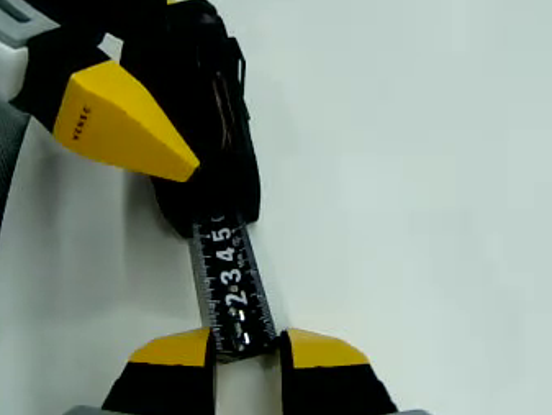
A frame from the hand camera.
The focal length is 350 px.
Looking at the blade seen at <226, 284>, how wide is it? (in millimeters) ~24 mm
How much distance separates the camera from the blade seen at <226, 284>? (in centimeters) ~12.4 cm
